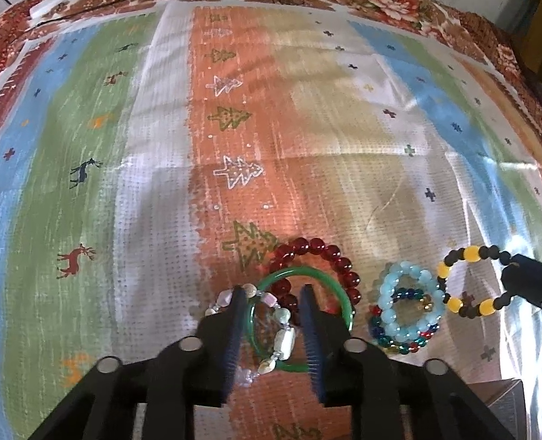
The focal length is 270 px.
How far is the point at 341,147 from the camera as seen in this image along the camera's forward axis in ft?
0.858

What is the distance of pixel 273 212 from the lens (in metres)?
0.220

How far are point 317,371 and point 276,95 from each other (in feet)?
0.941

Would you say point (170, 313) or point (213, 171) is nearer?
point (170, 313)

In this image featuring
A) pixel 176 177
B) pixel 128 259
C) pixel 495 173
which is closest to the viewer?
pixel 128 259

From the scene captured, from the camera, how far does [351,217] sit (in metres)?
0.227

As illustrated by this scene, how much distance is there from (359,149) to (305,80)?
12.2cm

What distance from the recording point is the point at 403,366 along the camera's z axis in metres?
0.066

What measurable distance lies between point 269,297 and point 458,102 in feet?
1.579

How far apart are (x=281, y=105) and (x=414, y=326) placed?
0.253m

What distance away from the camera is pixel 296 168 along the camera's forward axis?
24.4 cm

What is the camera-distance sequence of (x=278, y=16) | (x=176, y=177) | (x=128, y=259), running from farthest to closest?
1. (x=278, y=16)
2. (x=176, y=177)
3. (x=128, y=259)

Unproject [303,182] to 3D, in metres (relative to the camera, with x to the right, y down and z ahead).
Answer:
(0.028, -0.033, 0.238)

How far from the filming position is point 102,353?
144 mm

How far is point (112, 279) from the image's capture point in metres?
0.170

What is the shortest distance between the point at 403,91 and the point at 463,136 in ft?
0.373

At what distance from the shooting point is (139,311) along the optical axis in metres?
0.164

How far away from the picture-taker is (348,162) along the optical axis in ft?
0.833

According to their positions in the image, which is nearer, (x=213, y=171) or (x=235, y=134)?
(x=213, y=171)

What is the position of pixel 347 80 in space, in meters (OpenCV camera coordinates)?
(0.103, -0.190, 0.325)

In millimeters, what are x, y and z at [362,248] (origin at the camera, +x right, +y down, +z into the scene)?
(75, 23, 216)

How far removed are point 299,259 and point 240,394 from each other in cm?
10.8
